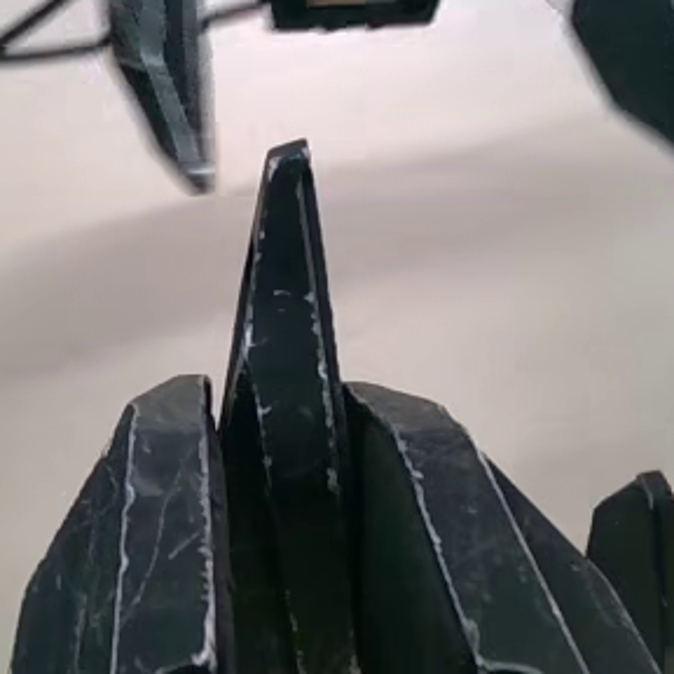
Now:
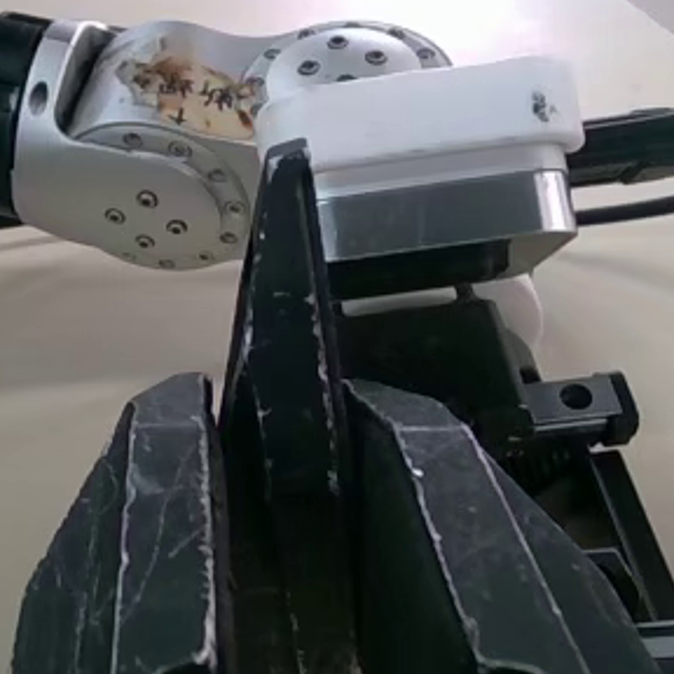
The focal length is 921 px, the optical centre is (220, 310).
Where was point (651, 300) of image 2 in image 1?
[516, 302]
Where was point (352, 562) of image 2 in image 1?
on the gripper
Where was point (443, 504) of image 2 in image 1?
on the gripper
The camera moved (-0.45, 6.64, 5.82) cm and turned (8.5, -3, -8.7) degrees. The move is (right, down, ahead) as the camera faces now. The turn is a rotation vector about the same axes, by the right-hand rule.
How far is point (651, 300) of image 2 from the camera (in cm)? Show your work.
Match in image 1: (516, 302)
Lens distortion: small
Without the rotation = (516, 302) rotated by (-8.5, 3, 8.7) degrees = (562, 490)
Disparity in y = 490 - 300 = 190 px
Pixels from centre = 490 - 310 = 180 px
Depth = (focal length × move down - pixels from centre × move ahead) / disparity = (921 × 6.64 - 180 × 5.82) / 190 = (6115.44 - 1047.6) / 190 = 5067.84 / 190 = 26.7 cm
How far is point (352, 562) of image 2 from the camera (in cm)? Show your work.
Match in image 1: it moves with the camera, so can't triangulate
Estimated depth ≈ 8.1 cm
